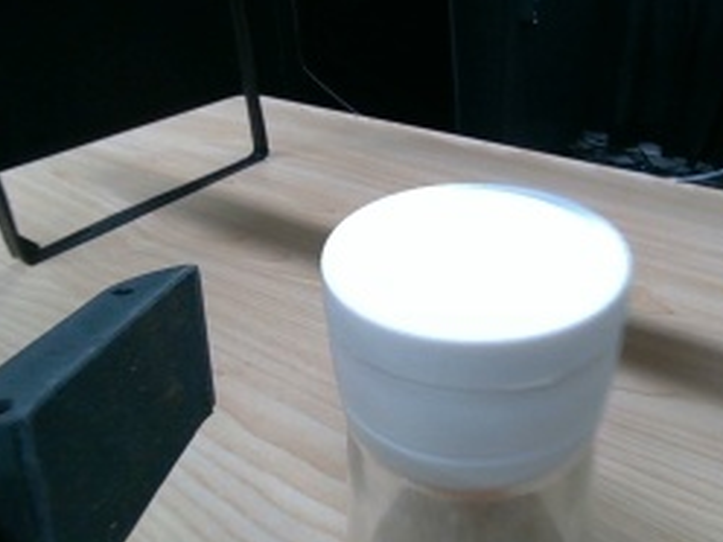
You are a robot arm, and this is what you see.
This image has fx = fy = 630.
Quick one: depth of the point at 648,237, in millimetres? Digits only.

332

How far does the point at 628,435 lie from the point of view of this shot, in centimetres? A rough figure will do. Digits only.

22

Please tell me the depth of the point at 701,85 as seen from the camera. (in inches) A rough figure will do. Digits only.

62

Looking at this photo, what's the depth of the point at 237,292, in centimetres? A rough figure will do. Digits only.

32

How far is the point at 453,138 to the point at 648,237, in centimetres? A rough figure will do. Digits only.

19

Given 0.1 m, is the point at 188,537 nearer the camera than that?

no

